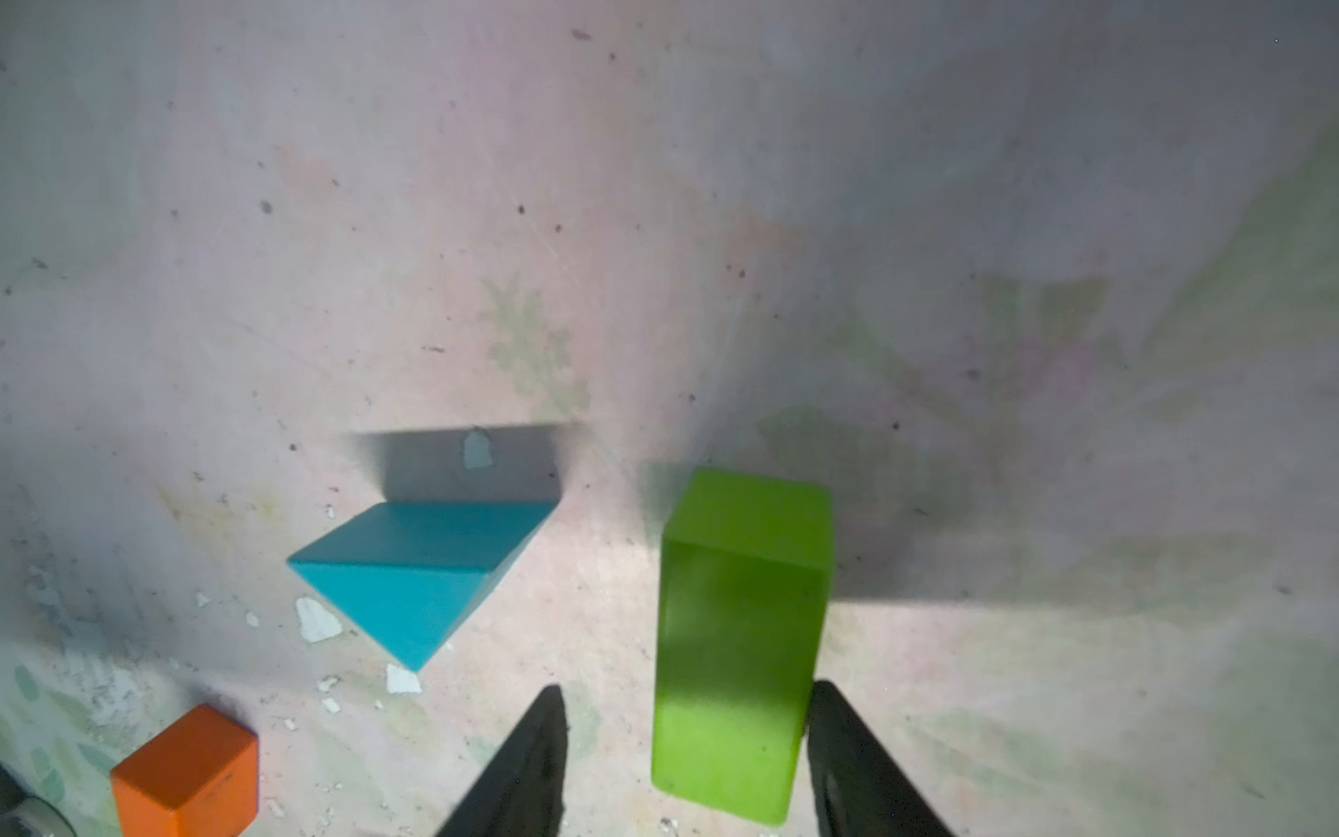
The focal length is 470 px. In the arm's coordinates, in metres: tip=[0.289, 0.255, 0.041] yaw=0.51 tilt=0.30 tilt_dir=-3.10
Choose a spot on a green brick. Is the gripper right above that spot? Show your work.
Green brick: at (743, 638)
Where the gripper would land: (674, 695)
Error right in the image ≈ 0.013 m
Error up in the image ≈ 0.019 m
Image right, in the arm's axes = (cos(yaw), sin(yaw)) = (cos(0.51), sin(0.51)) = (0.873, 0.488)
Image up, in the arm's axes = (-sin(yaw), cos(yaw)) = (-0.488, 0.873)
Move = error right × image right + error up × image up = 0.013 × (0.873, 0.488) + 0.019 × (-0.488, 0.873) = (0.002, 0.023) m
Target = tip + move = (0.289, 0.255) + (0.002, 0.023) = (0.291, 0.278) m
Distance to move = √(0.002² + 0.023²) = 0.023 m
Lined up (within 0.02 m)? 0.023 ≥ 0.02, so no
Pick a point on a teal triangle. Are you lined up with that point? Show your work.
Teal triangle: at (421, 573)
Where the gripper would land: (674, 695)
Error right in the image ≈ -0.055 m
Error up in the image ≈ 0.018 m
Image right, in the arm's axes = (cos(yaw), sin(yaw)) = (cos(0.51), sin(0.51)) = (0.873, 0.488)
Image up, in the arm's axes = (-sin(yaw), cos(yaw)) = (-0.488, 0.873)
Move = error right × image right + error up × image up = -0.055 × (0.873, 0.488) + 0.018 × (-0.488, 0.873) = (-0.057, -0.011) m
Target = tip + move = (0.289, 0.255) + (-0.057, -0.011) = (0.232, 0.244) m
Distance to move = √((-0.057)² + (-0.011)²) = 0.058 m
Lined up (within 0.02 m)? 0.058 ≥ 0.02, so no
